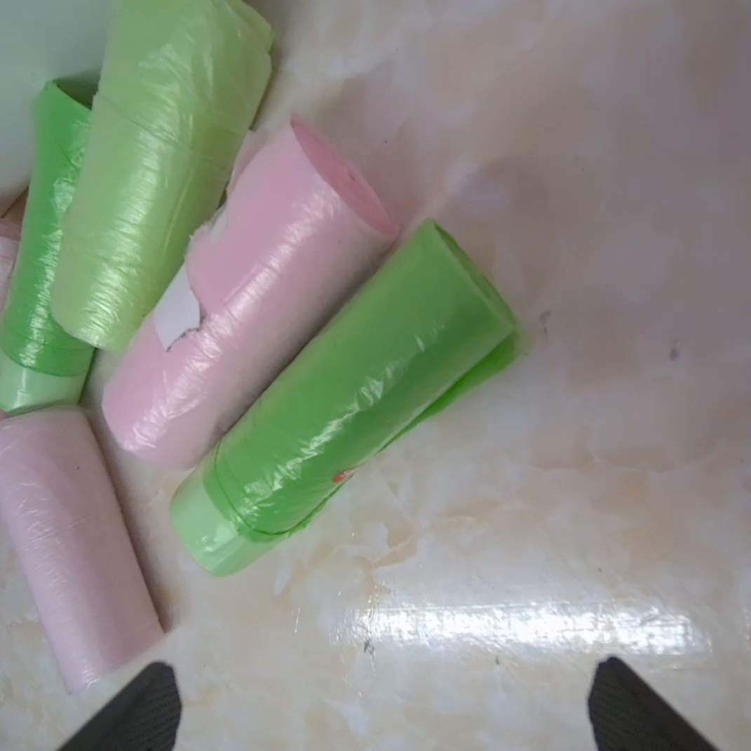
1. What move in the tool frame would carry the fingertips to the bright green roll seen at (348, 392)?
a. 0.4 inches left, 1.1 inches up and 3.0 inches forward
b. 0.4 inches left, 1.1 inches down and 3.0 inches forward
a
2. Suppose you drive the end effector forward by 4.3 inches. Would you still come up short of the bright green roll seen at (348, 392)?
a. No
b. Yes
a
